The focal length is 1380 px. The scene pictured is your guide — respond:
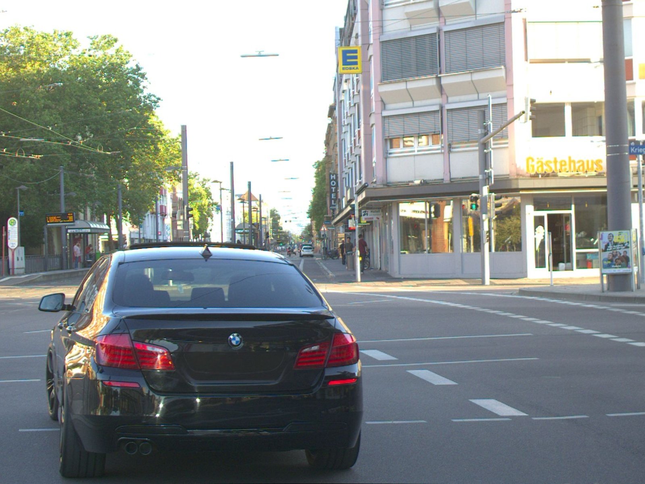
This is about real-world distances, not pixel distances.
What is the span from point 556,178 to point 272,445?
44.6 m

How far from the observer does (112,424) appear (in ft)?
24.7

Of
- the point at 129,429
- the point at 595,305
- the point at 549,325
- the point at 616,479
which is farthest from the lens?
the point at 595,305

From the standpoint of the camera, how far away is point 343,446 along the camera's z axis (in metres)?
7.77

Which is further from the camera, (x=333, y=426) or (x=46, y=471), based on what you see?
(x=46, y=471)

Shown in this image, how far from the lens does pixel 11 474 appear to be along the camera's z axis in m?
8.98

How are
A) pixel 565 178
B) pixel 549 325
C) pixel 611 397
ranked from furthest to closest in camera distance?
pixel 565 178
pixel 549 325
pixel 611 397

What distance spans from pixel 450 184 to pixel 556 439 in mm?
43747

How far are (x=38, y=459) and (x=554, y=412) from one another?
15.7 feet

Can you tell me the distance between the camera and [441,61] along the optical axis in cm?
5472

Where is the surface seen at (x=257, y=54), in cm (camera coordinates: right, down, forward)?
(-281, -809, 6005)

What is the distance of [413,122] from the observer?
5552cm

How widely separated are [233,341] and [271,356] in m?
0.23

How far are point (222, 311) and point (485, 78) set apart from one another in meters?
46.1

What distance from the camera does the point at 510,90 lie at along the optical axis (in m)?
52.4

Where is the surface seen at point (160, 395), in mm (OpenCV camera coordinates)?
(-881, 826, 7504)

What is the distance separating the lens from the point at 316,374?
777 cm

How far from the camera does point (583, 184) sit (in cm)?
5132

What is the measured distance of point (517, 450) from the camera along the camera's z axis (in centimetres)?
1003

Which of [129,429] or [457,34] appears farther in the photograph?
[457,34]

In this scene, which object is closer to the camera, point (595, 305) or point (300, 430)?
point (300, 430)

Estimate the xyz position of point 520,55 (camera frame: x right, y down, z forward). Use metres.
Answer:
(7.41, -6.93, 51.77)

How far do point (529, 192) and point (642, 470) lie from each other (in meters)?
44.1
